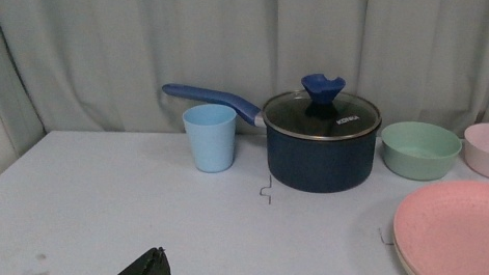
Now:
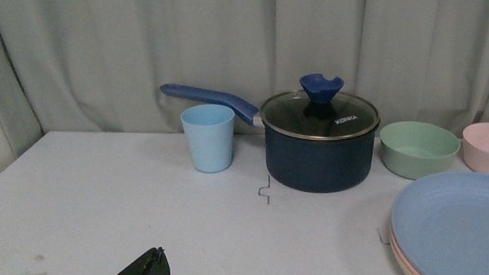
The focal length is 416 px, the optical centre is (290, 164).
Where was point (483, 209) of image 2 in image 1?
[484, 209]
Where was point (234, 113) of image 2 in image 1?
[235, 113]
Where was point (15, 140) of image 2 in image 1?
[17, 140]
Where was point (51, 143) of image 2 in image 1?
[53, 143]
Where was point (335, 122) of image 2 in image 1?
[337, 123]
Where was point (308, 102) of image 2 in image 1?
[310, 102]
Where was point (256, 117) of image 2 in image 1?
[258, 117]
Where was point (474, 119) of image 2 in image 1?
[476, 120]
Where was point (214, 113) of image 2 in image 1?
[216, 113]
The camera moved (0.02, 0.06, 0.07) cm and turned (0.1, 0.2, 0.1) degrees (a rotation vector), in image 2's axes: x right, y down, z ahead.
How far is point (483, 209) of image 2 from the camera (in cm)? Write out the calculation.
Match in image 1: (484, 209)
Lens distortion: small
Corrected for the turn = (484, 209) rotated by (-0.1, -0.2, -0.1) degrees = (482, 209)
Shift in x = 482 - 483 = -1 px, too small to triangulate
Depth by eye ≈ 52.5 cm
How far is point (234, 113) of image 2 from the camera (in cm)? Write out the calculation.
Match in image 1: (235, 113)
Lens distortion: small
Corrected for the turn = (235, 113) rotated by (-0.1, -0.2, -0.1) degrees = (233, 114)
Shift in x = 233 - 234 = -1 px, too small to triangulate
Depth by eye ≈ 60.5 cm
